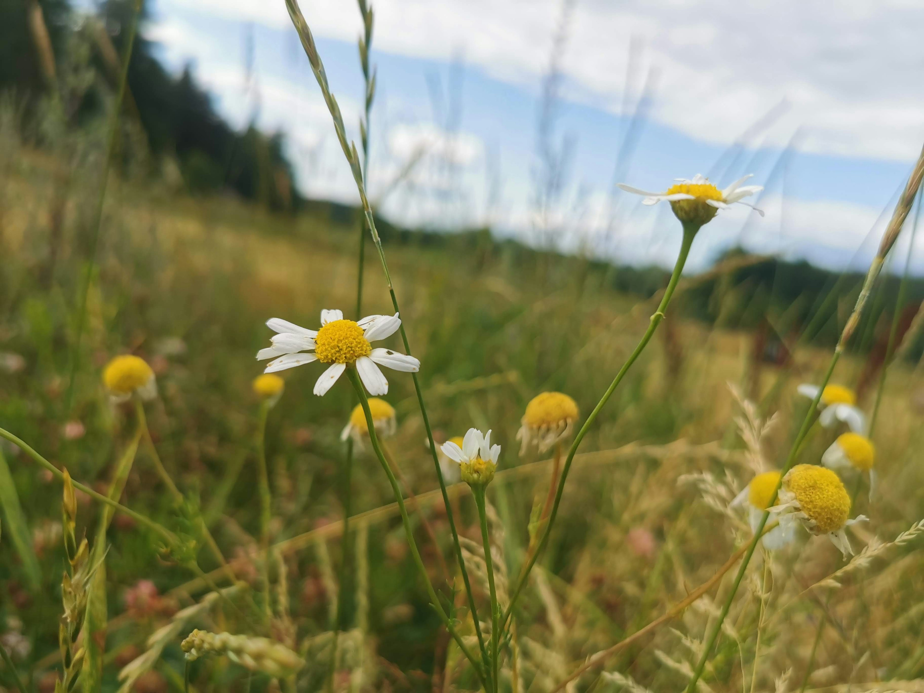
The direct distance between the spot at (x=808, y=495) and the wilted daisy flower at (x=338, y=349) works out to 7 cm.
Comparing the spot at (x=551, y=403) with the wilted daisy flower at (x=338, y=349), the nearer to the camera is the wilted daisy flower at (x=338, y=349).
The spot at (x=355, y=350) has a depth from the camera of 10 cm.
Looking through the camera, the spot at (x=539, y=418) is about 12 cm away.
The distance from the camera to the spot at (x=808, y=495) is 10 cm.
